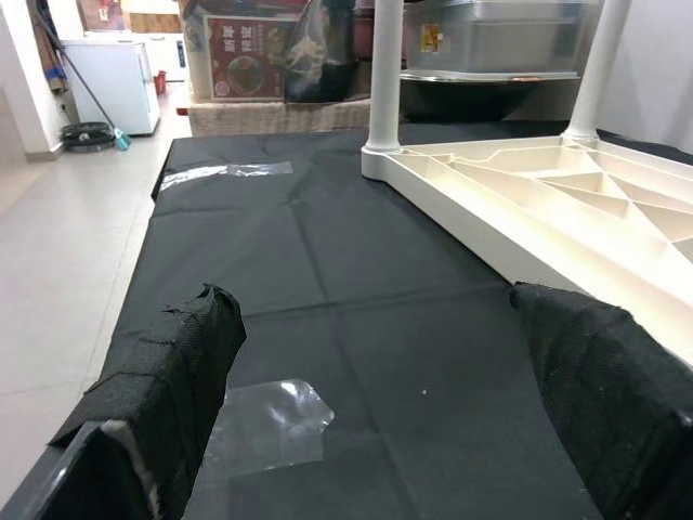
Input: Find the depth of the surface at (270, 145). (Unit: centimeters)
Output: 73.2 cm
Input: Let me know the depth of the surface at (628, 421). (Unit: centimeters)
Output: 6.7 cm
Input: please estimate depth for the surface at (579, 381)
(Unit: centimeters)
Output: 7.9 cm
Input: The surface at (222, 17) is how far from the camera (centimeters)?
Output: 106.0 cm
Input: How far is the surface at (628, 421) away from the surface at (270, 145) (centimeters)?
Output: 72.3 cm
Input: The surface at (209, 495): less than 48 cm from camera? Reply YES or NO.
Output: YES
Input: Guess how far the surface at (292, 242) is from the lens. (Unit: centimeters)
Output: 42.0 cm
